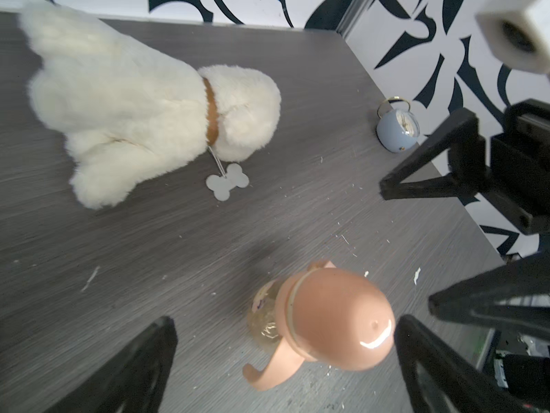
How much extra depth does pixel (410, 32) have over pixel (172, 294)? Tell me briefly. About 13.1 in.
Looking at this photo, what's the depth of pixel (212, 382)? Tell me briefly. It's about 9.0 in away.
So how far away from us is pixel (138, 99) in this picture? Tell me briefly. It's roughly 7.5 in from the lens.
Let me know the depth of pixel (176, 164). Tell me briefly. Pixel (176, 164) sits about 10.2 in away.
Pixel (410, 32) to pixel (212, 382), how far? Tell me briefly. Close to 31.2 in.
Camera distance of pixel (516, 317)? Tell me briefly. Depth: 4.0 in.
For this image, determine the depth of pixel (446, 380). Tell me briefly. Around 2.5 in.
